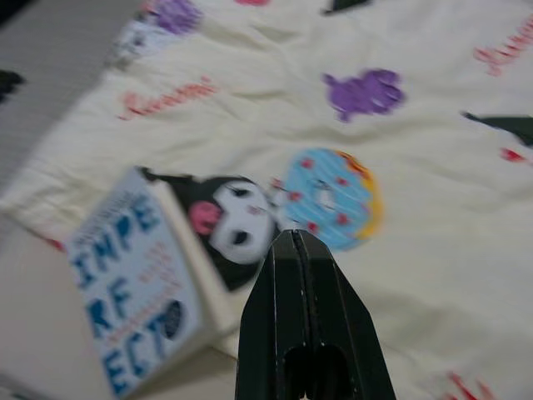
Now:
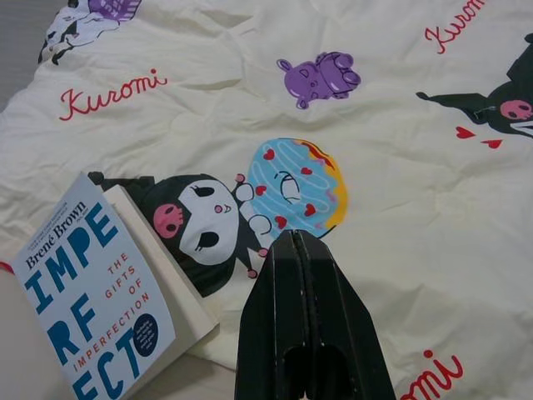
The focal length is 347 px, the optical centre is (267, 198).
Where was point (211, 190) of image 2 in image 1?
[248, 192]
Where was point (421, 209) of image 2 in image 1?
[458, 229]
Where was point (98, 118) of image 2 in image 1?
[152, 119]
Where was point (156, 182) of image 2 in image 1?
[198, 181]
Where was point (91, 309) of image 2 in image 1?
[126, 291]
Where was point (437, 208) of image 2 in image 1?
[475, 230]
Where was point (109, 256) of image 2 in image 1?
[148, 244]
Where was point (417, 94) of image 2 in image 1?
[463, 115]
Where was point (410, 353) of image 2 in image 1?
[435, 374]
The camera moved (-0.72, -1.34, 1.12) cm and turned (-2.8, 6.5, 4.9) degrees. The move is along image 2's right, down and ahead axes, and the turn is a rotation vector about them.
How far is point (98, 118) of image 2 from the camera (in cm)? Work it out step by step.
Same point in image 1: (152, 119)
Lens distortion: small
Without the rotation = (152, 119) rotated by (2.8, -6.5, -4.9) degrees = (97, 109)
Disparity in y = 109 − 118 = -9 px, too small to triangulate
Depth ≈ 43.7 cm
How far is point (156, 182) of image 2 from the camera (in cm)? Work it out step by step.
Same point in image 1: (198, 181)
Lens distortion: small
Without the rotation = (198, 181) rotated by (2.8, -6.5, -4.9) degrees = (154, 171)
Disparity in y = 171 − 182 = -11 px
Pixels from centre = 171 − 198 = -27 px
Depth = (focal length × move down − pixels from centre × move ahead) / disparity = (347 × (-1.34) − (-27) × 1.12) / (-11) = (-464.98 − (-30.24)) / (-11) = -434.74 / (-11) = 39.5 cm
